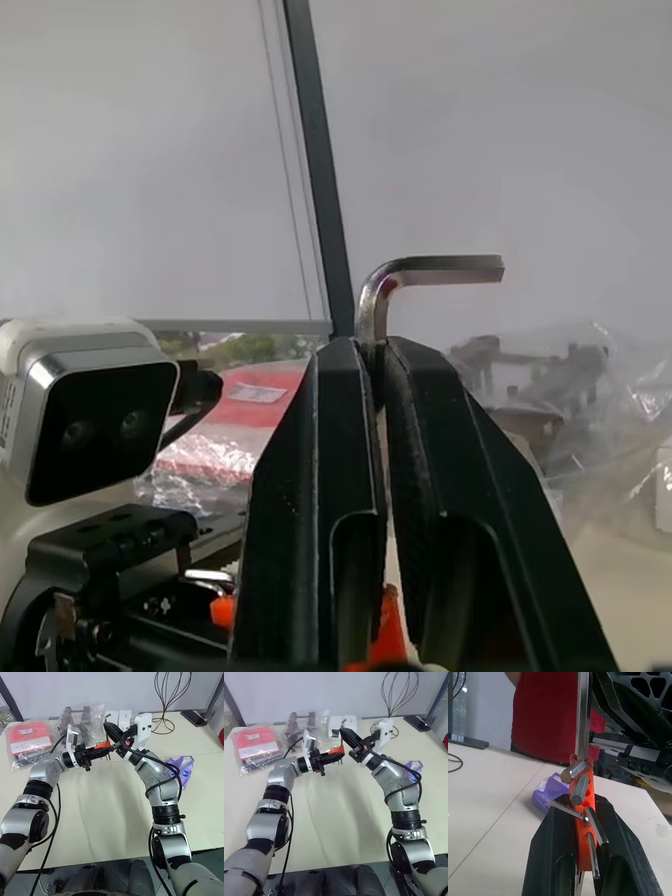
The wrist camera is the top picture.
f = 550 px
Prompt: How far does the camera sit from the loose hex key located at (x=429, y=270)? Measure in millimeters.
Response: Roughly 102 millimeters from the viewpoint.

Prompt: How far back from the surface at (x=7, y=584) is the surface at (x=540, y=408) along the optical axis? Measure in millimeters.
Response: 263 millimeters behind.

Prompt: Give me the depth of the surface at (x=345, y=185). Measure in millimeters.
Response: 824 millimeters or so.

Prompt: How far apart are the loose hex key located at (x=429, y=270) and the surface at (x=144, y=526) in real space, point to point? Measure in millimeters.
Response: That's roughly 105 millimeters.

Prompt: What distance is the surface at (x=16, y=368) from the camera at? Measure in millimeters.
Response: The surface at (x=16, y=368) sits about 131 millimeters away.

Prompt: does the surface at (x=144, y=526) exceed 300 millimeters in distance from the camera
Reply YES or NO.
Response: NO

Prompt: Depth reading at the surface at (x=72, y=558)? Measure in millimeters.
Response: It's 131 millimeters away.

